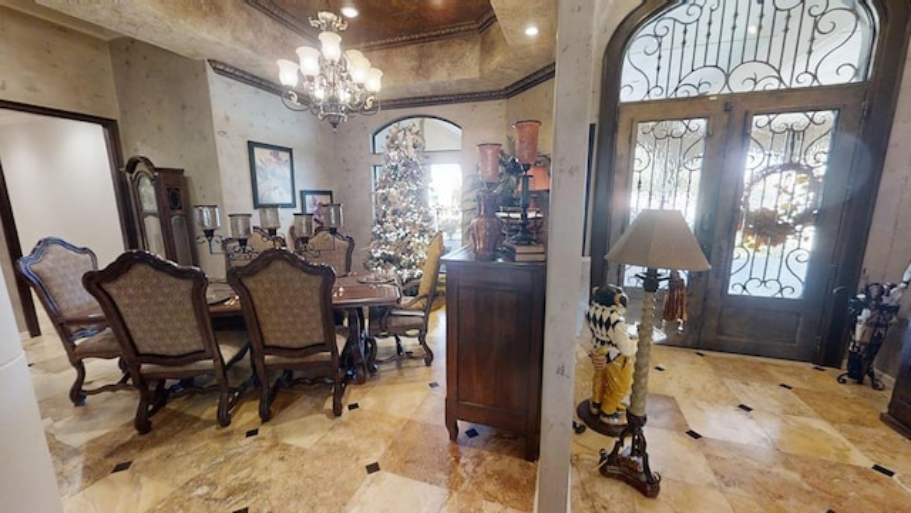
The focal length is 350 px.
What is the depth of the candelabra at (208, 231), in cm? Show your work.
Opposite edges: (207, 205), (210, 254)
True size ≈ 37.4 cm
Size in the image = √((210 − 207)² + (254 − 205)²) = 49 px
Distance = focal length × true size / size in the image = 350 × 37.4 / 49 = 267.1 cm
